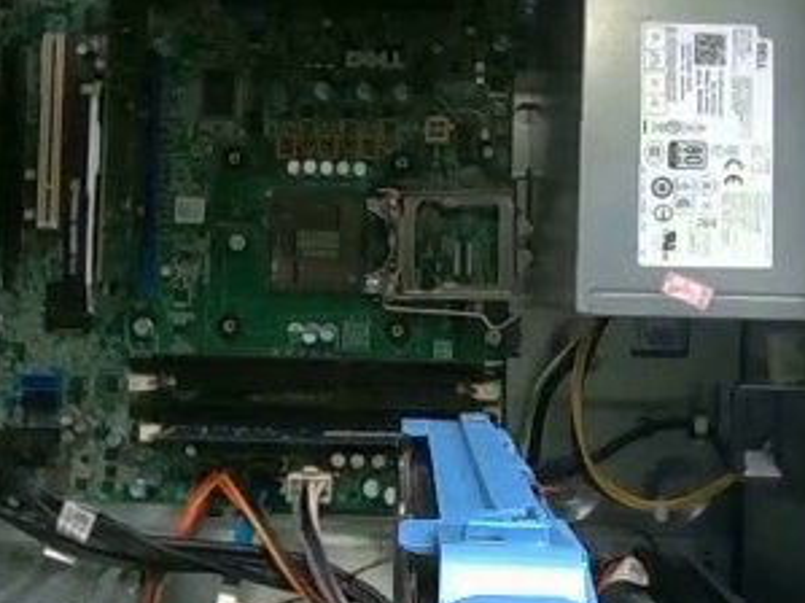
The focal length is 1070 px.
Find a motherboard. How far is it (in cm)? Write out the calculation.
Position in the image: (249, 230)
Opposite edges: (231, 463), (257, 3)
Apparent span = sqrt((257 - 231)**2 + (463 - 3)**2) = 461 px
Physical span ~ 20.4 cm
Distance = focal length * physical span / apparent span = 1070 * 20.4 / 461 = 47.3 cm
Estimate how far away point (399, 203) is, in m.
0.473
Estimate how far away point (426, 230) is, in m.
0.475
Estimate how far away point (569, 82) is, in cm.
37.5
